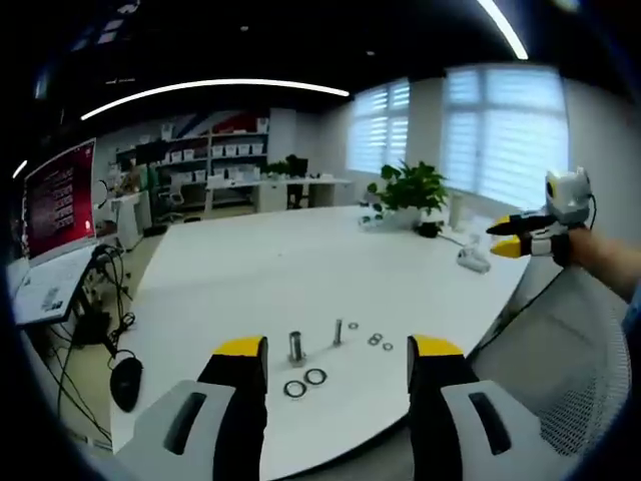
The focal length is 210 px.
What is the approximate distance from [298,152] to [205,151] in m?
2.523

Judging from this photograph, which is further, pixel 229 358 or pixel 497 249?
pixel 497 249

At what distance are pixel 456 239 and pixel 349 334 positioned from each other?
2.790ft

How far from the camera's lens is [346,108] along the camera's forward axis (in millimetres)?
4087

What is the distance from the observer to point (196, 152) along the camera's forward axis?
4109 millimetres

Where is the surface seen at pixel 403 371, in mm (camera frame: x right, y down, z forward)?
(119, 217, 300)

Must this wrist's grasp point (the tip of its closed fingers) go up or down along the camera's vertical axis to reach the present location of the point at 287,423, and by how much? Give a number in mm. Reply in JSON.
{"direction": "down", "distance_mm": 193}

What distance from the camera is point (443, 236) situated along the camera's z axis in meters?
1.006

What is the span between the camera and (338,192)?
401.0cm

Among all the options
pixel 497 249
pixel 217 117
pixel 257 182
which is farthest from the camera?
pixel 217 117

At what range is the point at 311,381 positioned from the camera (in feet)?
0.924

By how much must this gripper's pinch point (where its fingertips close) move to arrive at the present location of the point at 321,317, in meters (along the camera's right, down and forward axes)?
(-0.024, 0.105, 0.308)

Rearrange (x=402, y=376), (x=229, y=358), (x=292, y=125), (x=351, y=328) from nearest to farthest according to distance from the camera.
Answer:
(x=229, y=358) < (x=402, y=376) < (x=351, y=328) < (x=292, y=125)

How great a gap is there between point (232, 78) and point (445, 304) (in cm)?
500.3

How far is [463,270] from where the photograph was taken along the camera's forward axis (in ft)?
2.179

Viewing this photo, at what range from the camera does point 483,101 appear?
5.203 ft

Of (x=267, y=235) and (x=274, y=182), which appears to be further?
(x=274, y=182)

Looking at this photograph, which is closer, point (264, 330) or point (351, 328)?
point (264, 330)

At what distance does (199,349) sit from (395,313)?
1.373 feet

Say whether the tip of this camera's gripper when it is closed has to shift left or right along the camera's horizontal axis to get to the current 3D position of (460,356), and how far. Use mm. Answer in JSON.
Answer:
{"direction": "right", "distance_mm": 62}

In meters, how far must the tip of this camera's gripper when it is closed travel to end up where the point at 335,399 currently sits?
0.220

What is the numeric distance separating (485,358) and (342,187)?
154.83 inches

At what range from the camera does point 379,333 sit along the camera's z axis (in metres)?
0.392

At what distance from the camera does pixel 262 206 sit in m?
3.031

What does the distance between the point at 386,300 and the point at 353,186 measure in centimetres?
376.4

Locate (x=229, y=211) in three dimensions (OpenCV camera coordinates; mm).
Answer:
(-2241, -691, 4172)

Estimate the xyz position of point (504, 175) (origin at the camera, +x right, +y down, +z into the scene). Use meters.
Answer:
(1.825, -0.726, 1.629)
